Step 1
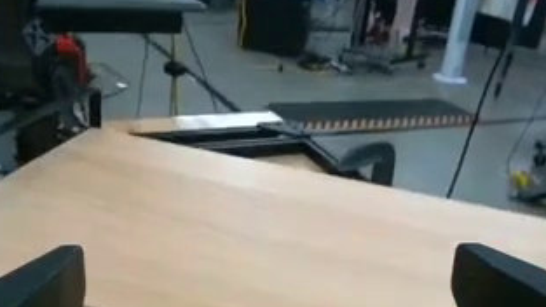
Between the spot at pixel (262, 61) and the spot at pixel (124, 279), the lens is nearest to the spot at pixel (124, 279).
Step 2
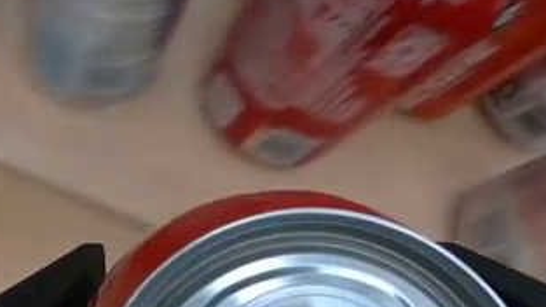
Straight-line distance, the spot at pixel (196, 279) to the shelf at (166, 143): 16 cm.
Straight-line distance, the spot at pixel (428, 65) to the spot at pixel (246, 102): 7 cm.
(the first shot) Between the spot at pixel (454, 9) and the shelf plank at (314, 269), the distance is 474 cm.
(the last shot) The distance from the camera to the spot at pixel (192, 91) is 23 cm.
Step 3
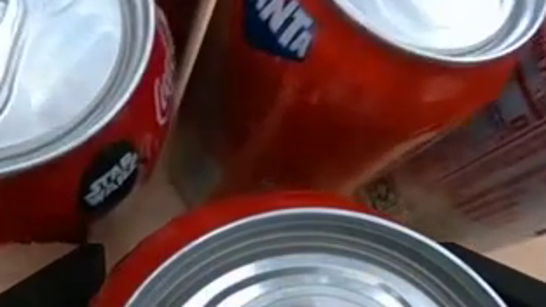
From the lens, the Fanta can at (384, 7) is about 11 cm away.
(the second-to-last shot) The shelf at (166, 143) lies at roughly 22 cm from the camera.
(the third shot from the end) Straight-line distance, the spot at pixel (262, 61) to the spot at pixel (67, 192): 429 cm.
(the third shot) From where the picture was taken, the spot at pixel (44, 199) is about 9 cm away.
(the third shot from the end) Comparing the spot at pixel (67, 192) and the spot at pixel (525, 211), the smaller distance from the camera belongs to the spot at pixel (67, 192).
